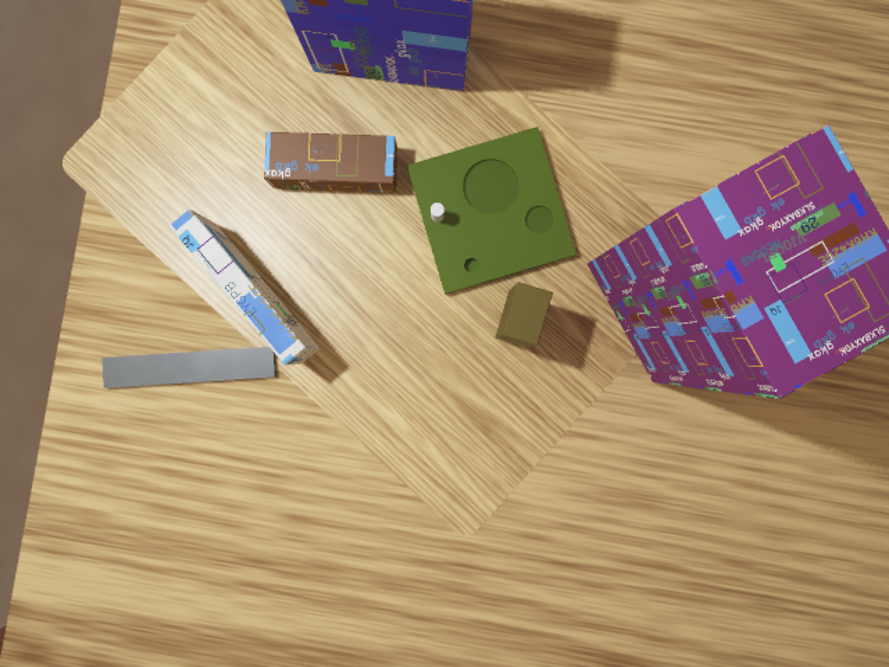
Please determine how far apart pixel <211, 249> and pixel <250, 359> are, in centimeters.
~10.9cm.
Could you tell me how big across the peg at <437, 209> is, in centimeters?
~1.2cm.
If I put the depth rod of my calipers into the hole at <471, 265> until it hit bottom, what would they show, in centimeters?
~0.8cm.
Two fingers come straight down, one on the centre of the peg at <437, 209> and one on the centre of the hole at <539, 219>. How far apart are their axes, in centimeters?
~9.1cm.
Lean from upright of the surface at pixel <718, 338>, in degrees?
~0°.
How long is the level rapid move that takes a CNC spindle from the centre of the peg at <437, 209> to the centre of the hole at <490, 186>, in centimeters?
~5.5cm.
